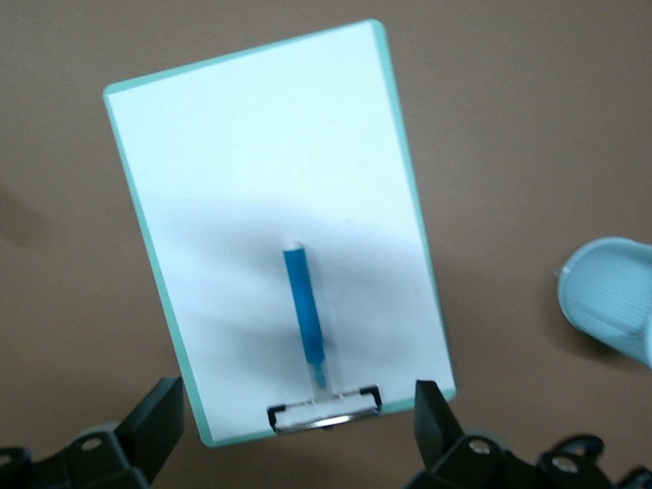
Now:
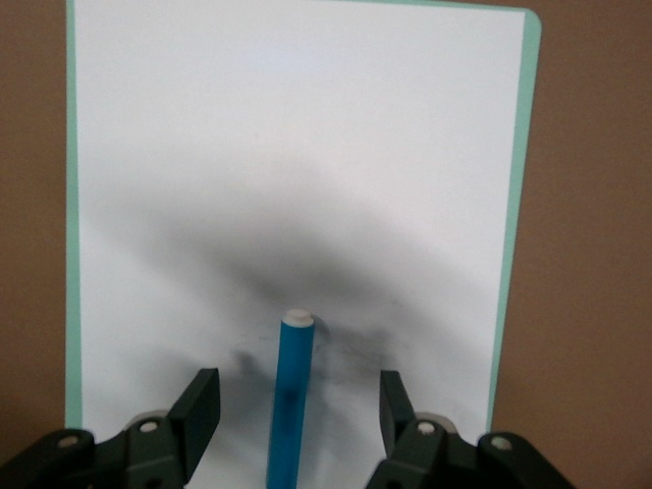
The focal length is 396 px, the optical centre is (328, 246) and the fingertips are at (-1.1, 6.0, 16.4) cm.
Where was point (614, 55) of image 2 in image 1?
[434, 26]
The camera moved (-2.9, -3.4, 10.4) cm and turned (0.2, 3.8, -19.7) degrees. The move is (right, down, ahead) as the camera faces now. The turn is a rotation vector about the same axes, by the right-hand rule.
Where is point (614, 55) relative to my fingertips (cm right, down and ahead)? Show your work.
Same point in image 1: (434, 26)
Lens distortion: small
With the camera's turn undone = (434, 26) rotated by (-0.2, -3.8, 19.7) degrees = (472, 75)
Disparity in x = 472 - 614 = -142 px
Pixels from centre = 472 - 328 = 144 px
Depth = (focal length × move right - pixels from centre × move ahead) / disparity = (396 × (-2.9) - 144 × 10.4) / (-142) = (-1148.4 - 1497.6) / (-142) = -2646 / (-142) = 18.6 cm
Right of the camera ≈ 13.6 cm
Down from the camera ≈ -9.1 cm
Offset = (right, down, depth) - fingertips = (13.6, -9.1, 18.6) - (-1.1, 6.0, 16.4) = (14.7, -15.1, 2.2) cm
If I closed now, would that point be between the fingertips? no
